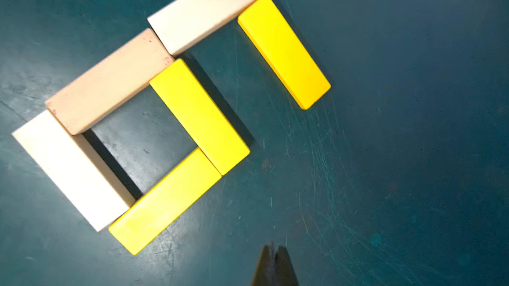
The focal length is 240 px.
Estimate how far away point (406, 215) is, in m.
0.253
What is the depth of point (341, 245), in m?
0.242
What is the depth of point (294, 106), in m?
0.220
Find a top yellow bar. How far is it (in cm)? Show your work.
Pixel: (283, 50)
Edge pixels: (250, 5), (319, 98)
Apparent span = √((319 - 250)² + (98 - 5)²) = 116 px
True span ≈ 9.2 cm
Distance from the camera = focal length · true span / apparent span = 240 · 9.2 / 116 = 19.0 cm
